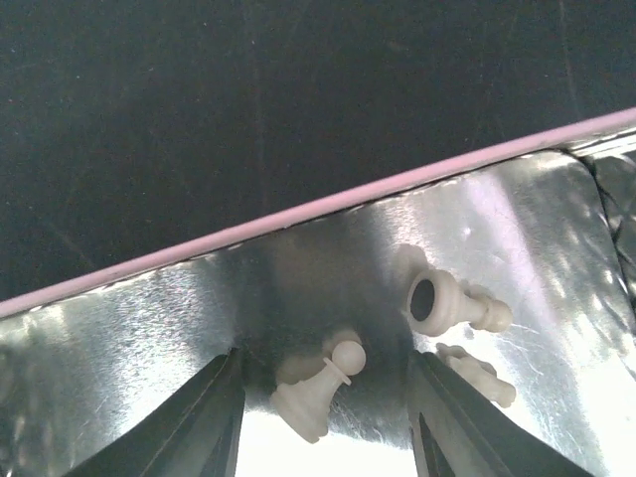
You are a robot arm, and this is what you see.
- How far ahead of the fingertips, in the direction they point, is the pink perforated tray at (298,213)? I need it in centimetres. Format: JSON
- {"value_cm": 2.3}
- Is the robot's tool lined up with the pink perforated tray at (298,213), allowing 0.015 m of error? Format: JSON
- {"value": false}
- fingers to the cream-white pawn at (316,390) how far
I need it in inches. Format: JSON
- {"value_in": 0.2}
